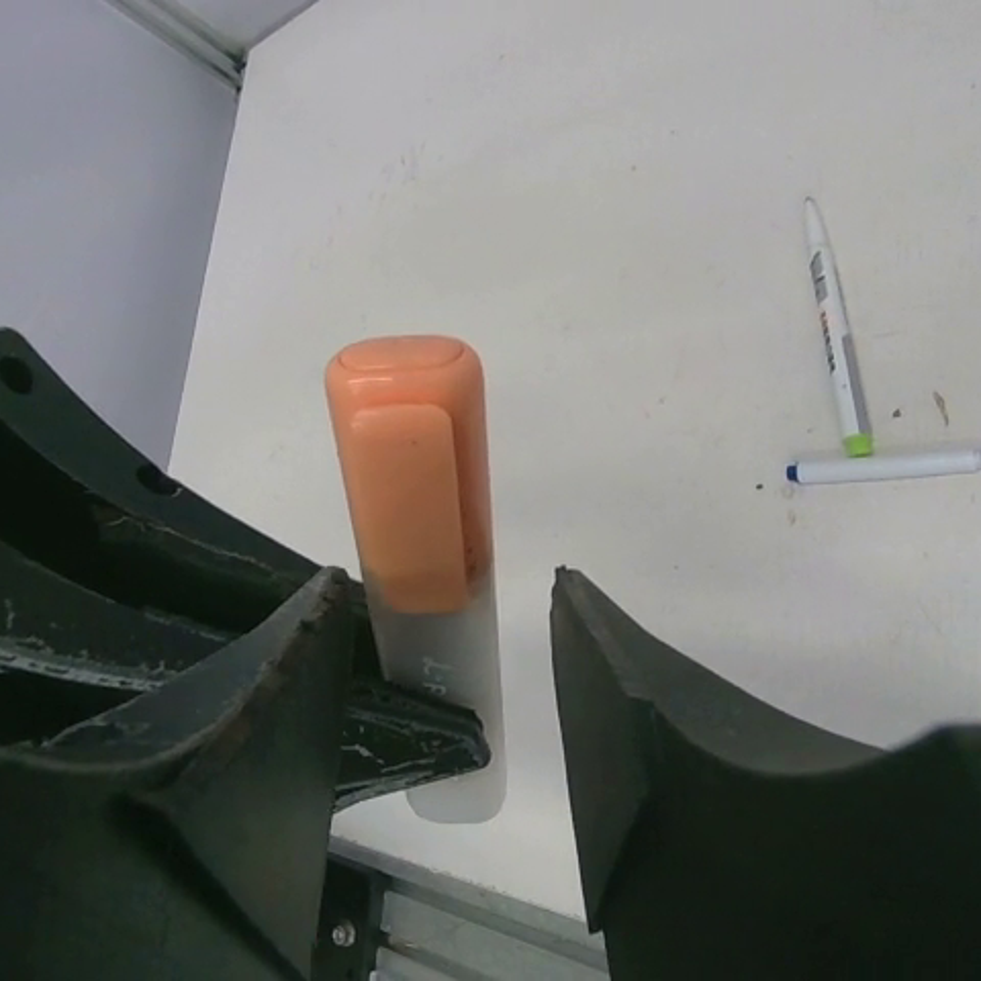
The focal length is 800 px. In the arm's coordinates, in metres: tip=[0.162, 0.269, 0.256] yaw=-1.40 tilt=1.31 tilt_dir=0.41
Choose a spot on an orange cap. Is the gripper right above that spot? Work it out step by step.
Orange cap: pixel (405, 397)
Where the gripper would land: (453, 590)
Gap right in the picture ≈ 0.024 m (as if seen from straight overhead; perspective puts the point's pixel left of the landing spot)
Gap up in the picture ≈ 0.018 m
Picture right, in the arm's axes = (cos(yaw), sin(yaw)) = (cos(-1.40), sin(-1.40)) = (0.170, -0.985)
Picture up, in the arm's axes = (-sin(yaw), cos(yaw)) = (0.985, 0.170)
Move = gap right · picture right + gap up · picture up = 0.024 · (0.170, -0.985) + 0.018 · (0.985, 0.170) = (0.022, -0.021) m
Goal = tip + move = (0.162, 0.269) + (0.022, -0.021) = (0.184, 0.248) m
Length of the move = √(0.022² + (-0.021)²) = 0.030 m
Lined up (within 0.02 m)? 0.030 ≥ 0.02, so no
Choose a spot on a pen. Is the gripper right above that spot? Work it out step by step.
Pen: pixel (855, 424)
Where the gripper would land: (453, 590)
Gap right in the picture ≈ 0.024 m
Gap up in the picture ≈ 0.105 m
Picture right, in the arm's axes = (cos(yaw), sin(yaw)) = (cos(-1.40), sin(-1.40)) = (0.170, -0.985)
Picture up, in the arm's axes = (-sin(yaw), cos(yaw)) = (0.985, 0.170)
Move = gap right · picture right + gap up · picture up = 0.024 · (0.170, -0.985) + 0.105 · (0.985, 0.170) = (0.108, -0.006) m
Goal = tip + move = (0.162, 0.269) + (0.108, -0.006) = (0.270, 0.263) m
Length of the move = √(0.108² + (-0.006)²) = 0.108 m
Lined up (within 0.02 m)? 0.108 ≥ 0.02, so no
